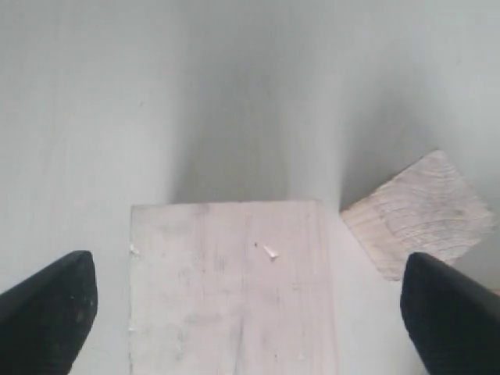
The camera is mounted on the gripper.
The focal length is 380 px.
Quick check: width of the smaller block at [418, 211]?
6.7 cm.

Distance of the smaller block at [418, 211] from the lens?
19.2 cm.

